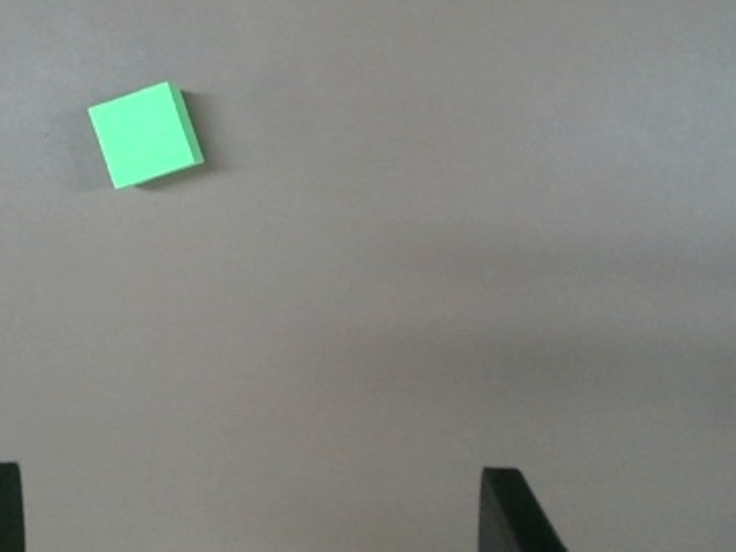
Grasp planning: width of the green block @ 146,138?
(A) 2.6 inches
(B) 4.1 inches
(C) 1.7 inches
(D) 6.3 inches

A

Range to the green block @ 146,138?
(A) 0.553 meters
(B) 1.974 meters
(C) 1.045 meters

A

